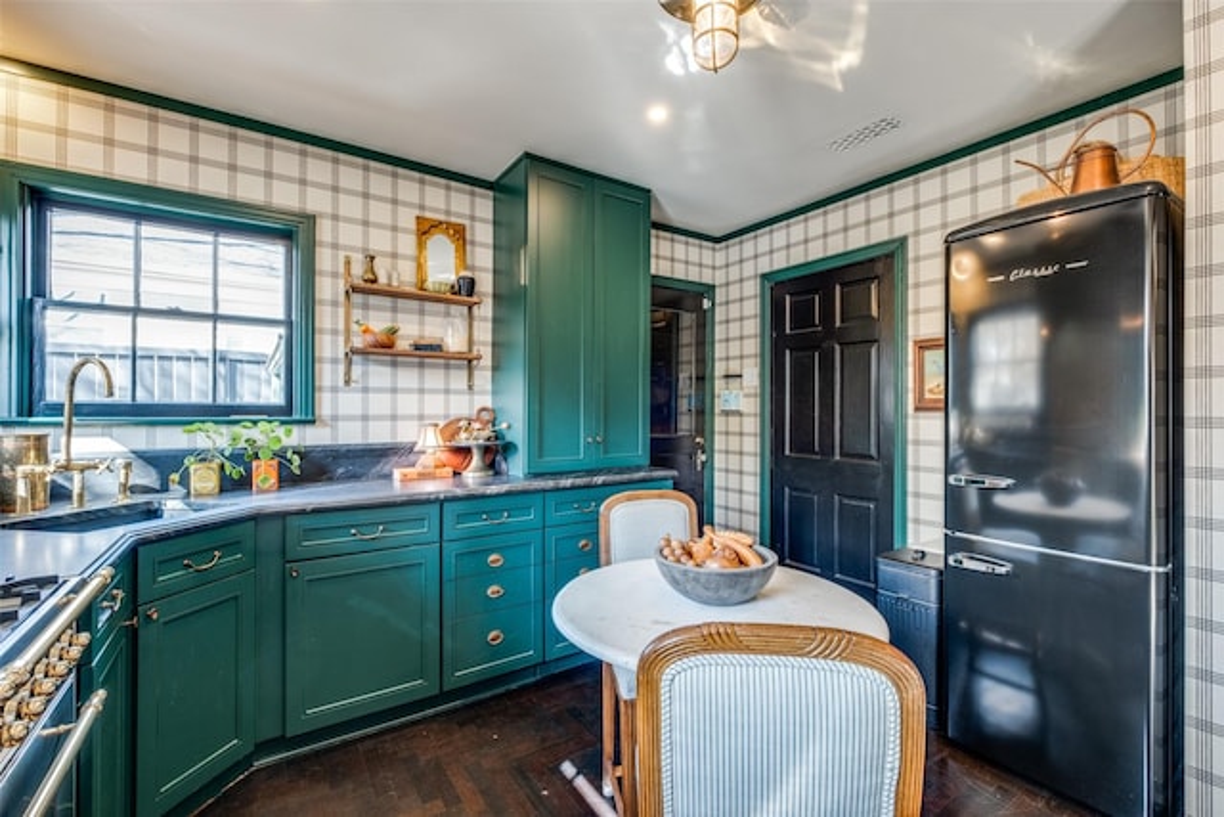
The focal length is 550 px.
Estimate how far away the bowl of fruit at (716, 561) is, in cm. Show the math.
Edges: (655, 554), (774, 573)
Physical size ≈ 32.2 cm
Apparent size = sqrt((774 - 655)^2 + (573 - 554)^2) = 121 px
Distance = focal length * physical size / apparent size = 550 * 32.2 / 121 = 146.4 cm
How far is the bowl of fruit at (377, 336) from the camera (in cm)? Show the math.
Edges: (355, 323), (399, 328)
Physical size ≈ 23.1 cm
Apparent size = sqrt((399 - 355)^2 + (328 - 323)^2) = 44 px
Distance = focal length * physical size / apparent size = 550 * 23.1 / 44 = 288.8 cm
